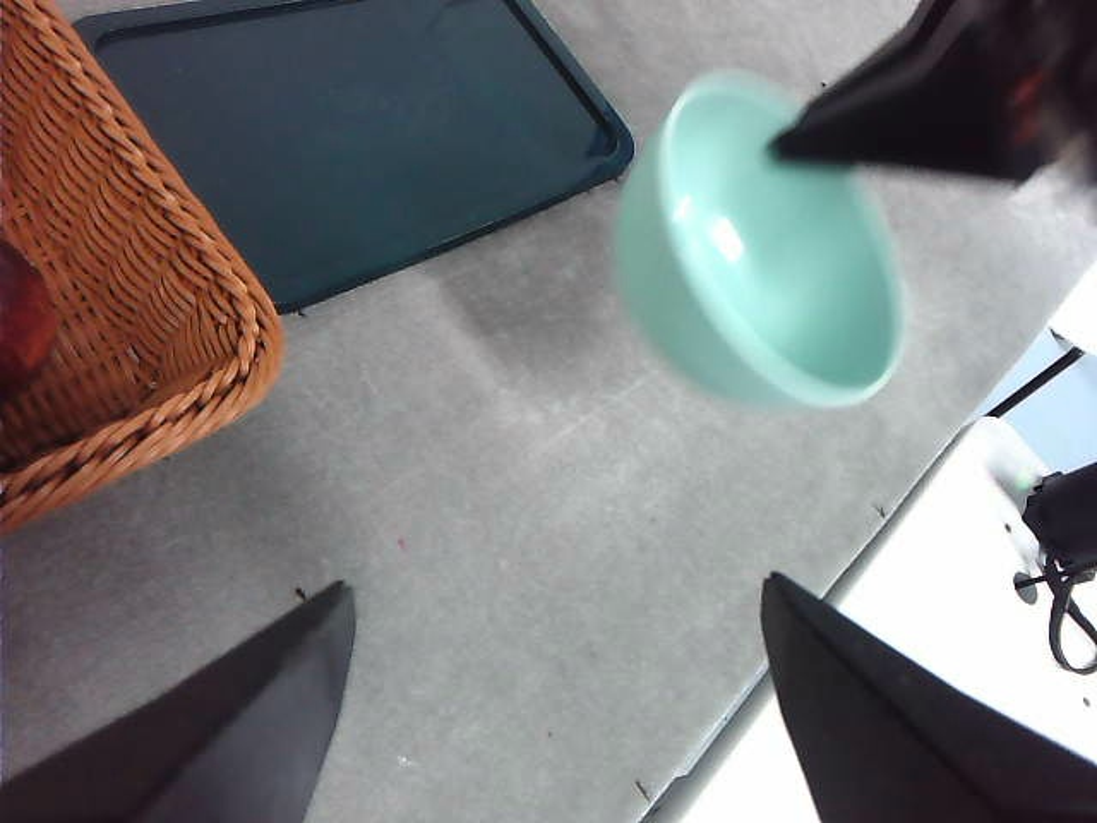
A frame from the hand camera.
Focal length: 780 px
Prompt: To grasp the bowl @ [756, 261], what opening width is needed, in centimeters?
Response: Best guess: 11.7 centimeters.

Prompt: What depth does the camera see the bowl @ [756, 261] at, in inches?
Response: It's about 13.1 inches away.

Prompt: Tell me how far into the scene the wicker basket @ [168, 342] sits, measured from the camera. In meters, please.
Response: The camera is 0.286 meters from the wicker basket @ [168, 342].

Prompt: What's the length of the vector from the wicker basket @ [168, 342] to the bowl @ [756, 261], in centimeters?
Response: roughly 23.5 centimeters

